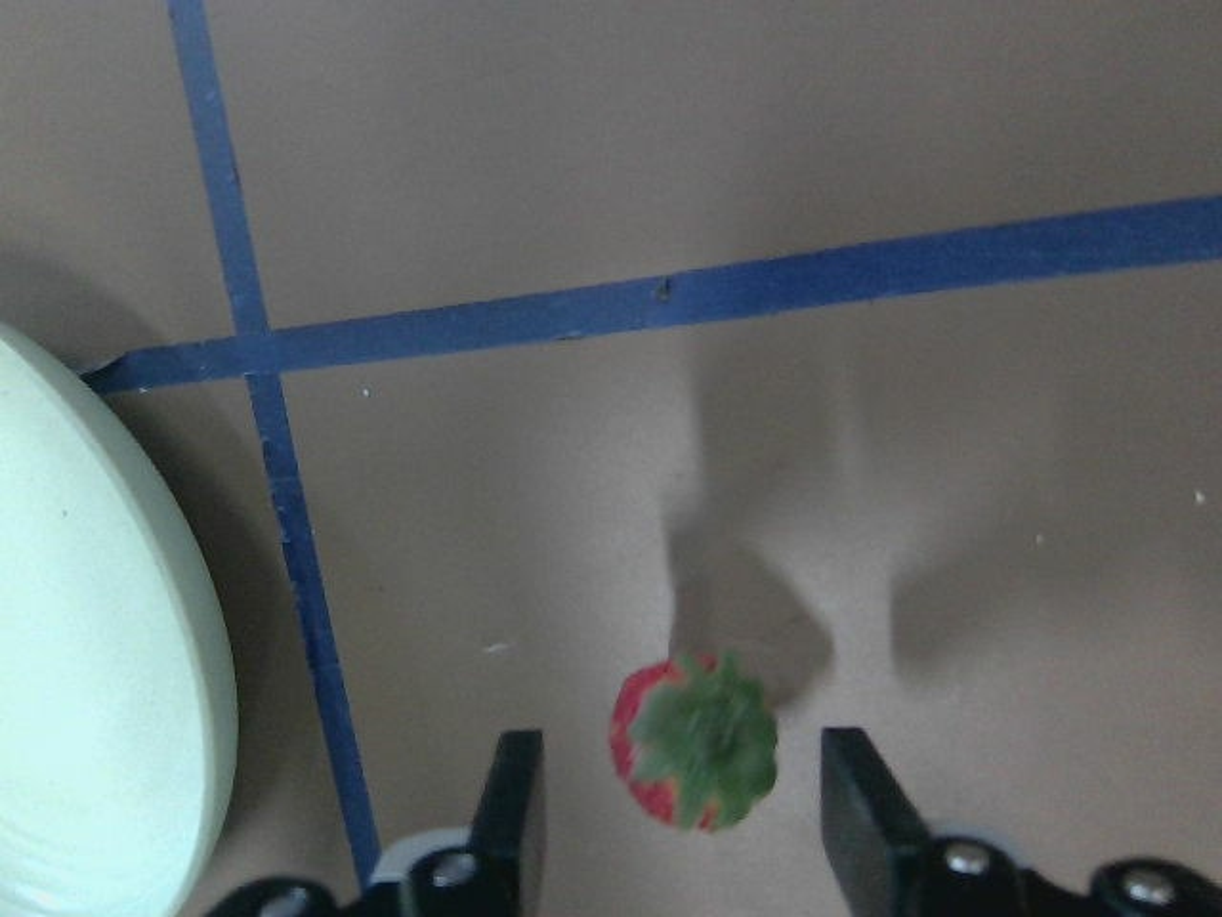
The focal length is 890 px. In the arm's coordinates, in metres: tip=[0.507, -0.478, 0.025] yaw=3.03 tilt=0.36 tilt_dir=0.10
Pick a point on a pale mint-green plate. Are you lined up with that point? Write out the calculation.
Pale mint-green plate: at (117, 667)
Spot straight below the gripper: (700, 746)
Gap right in the picture ≈ -0.166 m
Gap up in the picture ≈ -0.011 m (as if seen from straight overhead; perspective puts the point's pixel above the landing spot)
Picture right, in the arm's axes = (cos(yaw), sin(yaw)) = (cos(3.03), sin(3.03)) = (-0.994, 0.111)
Picture up, in the arm's axes = (-sin(yaw), cos(yaw)) = (-0.111, -0.994)
Move = gap right × picture right + gap up × picture up = -0.166 × (-0.994, 0.111) + (-0.011) × (-0.111, -0.994) = (0.166, -0.007) m
Target = tip + move = (0.507, -0.478) + (0.166, -0.007) = (0.673, -0.485) m
Distance to move = √(0.166² + (-0.007)²) = 0.166 m
Lined up (within 0.02 m)? 0.166 ≥ 0.02, so no
